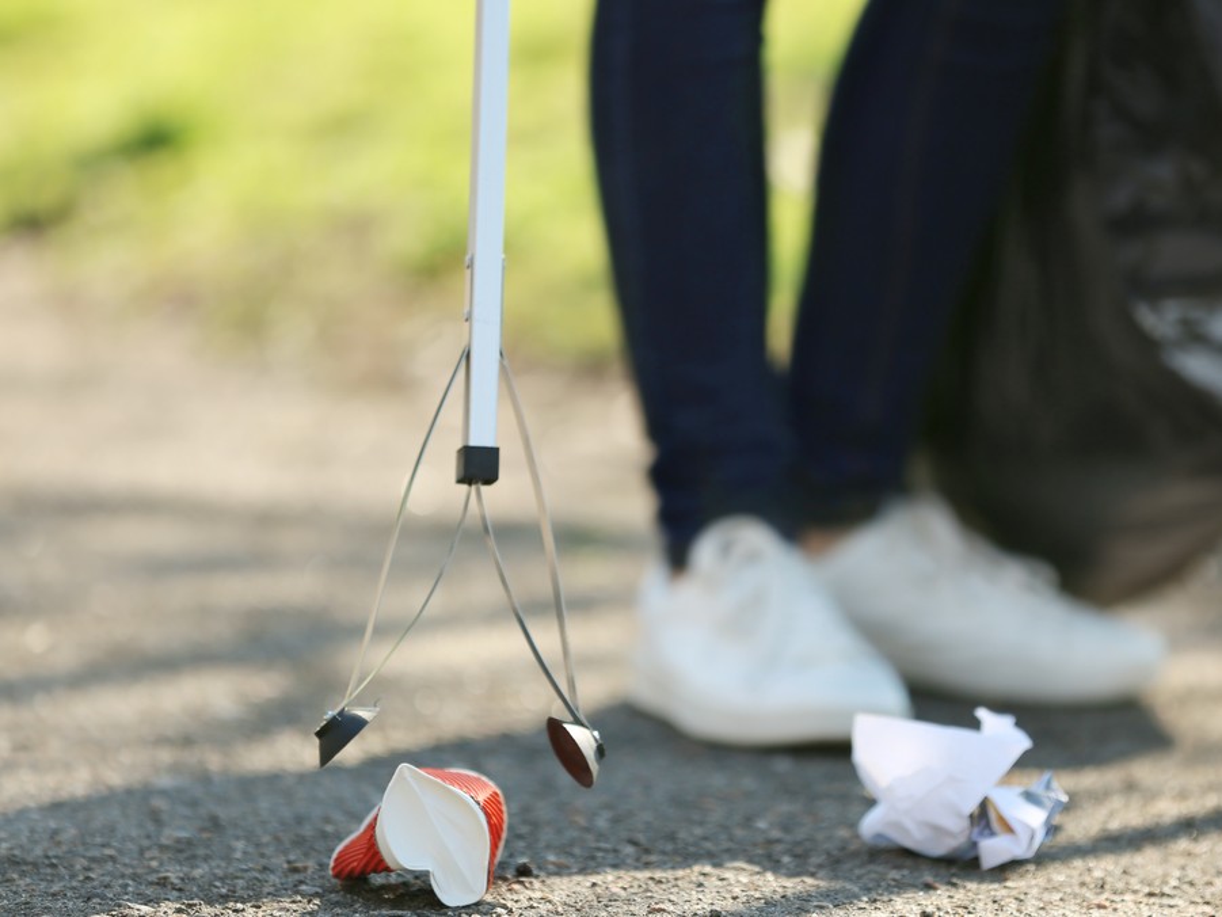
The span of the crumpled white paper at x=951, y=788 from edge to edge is 0.10 m.
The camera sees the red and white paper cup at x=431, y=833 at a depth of 1.19 m.
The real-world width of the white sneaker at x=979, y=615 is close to 0.10 m.
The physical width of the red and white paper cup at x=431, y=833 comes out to 0.08 m.
